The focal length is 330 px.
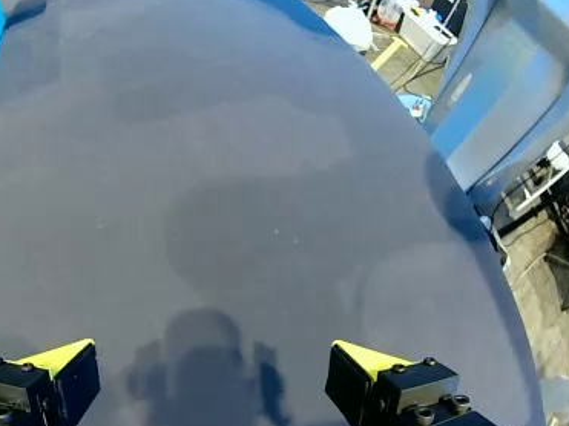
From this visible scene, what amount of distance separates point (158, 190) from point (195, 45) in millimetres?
278

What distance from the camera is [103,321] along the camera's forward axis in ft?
0.837

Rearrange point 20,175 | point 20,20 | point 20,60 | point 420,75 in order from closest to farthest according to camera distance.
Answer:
1. point 20,175
2. point 20,60
3. point 20,20
4. point 420,75

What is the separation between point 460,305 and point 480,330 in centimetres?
4.8

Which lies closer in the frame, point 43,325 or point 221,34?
point 43,325

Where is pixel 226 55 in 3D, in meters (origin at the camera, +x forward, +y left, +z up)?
(0.455, 0.080, 0.244)

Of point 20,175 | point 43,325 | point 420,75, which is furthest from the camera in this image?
point 420,75

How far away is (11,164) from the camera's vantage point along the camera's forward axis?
301 millimetres

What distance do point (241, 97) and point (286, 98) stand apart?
61mm

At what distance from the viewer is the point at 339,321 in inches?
12.09

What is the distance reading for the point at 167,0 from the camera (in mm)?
521

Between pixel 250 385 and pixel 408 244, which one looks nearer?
pixel 250 385

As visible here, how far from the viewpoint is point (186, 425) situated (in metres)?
0.232

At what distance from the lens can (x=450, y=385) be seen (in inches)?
2.87

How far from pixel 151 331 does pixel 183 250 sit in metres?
0.086

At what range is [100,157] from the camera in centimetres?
33.2

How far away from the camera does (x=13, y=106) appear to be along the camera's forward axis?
1.116ft

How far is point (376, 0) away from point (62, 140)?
2.472 metres

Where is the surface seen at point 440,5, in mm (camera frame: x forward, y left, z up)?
(1915, -1304, 1563)

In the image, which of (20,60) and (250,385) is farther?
(20,60)

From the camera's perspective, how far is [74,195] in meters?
0.304

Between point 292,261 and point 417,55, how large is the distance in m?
2.332

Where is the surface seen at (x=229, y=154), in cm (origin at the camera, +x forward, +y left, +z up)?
(36.9, 6.3, 6.9)
